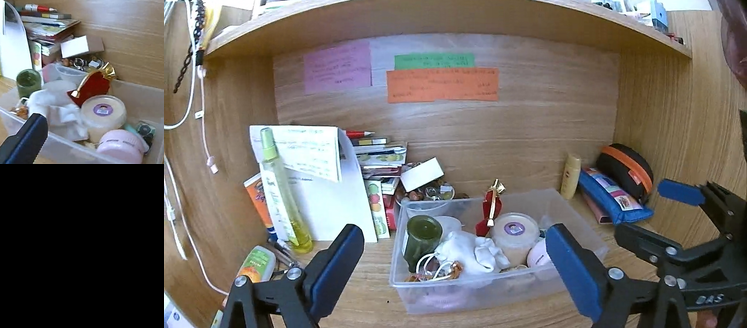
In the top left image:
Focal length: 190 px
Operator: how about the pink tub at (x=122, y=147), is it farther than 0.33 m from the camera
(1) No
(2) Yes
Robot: (1) No
